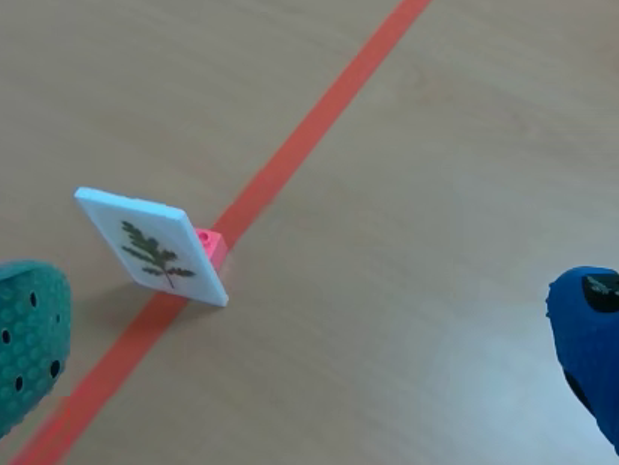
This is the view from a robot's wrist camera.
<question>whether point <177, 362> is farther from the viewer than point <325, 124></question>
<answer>no</answer>
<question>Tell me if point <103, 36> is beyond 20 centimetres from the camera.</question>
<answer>yes</answer>
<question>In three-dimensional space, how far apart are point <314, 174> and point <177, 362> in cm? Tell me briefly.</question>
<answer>About 15.4 centimetres.</answer>
